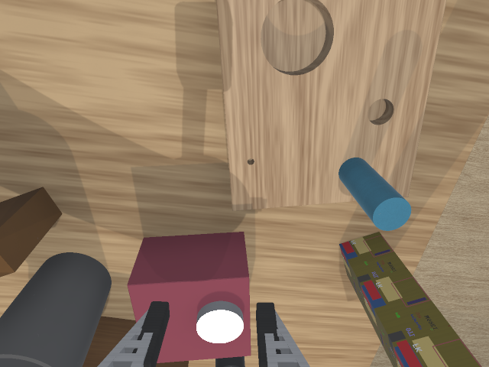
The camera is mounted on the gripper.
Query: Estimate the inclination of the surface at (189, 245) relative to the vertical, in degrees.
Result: 0°
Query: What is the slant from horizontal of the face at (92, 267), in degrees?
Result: 87°
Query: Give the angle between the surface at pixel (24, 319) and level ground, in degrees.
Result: 89°
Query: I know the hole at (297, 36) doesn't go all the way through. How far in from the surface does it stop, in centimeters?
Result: 1.7 cm
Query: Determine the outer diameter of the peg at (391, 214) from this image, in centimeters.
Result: 2.3 cm
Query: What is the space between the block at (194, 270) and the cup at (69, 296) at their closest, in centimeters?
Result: 3.4 cm
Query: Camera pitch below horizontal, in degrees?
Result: 63°
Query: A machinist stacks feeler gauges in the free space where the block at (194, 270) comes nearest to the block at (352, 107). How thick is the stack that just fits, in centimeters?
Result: 3.5 cm
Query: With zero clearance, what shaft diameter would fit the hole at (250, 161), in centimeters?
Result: 0.5 cm
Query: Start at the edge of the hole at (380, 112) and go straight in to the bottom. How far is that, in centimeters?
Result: 1.2 cm
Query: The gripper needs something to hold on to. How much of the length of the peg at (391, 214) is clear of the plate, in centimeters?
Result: 6.1 cm
